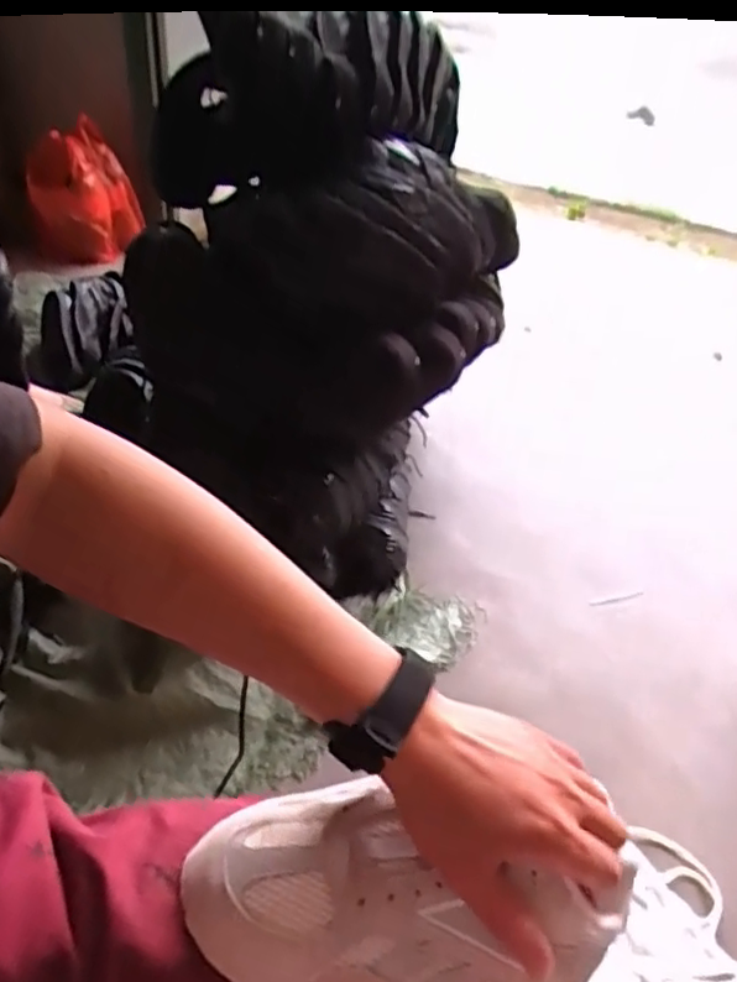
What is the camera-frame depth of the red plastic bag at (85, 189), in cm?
153.3
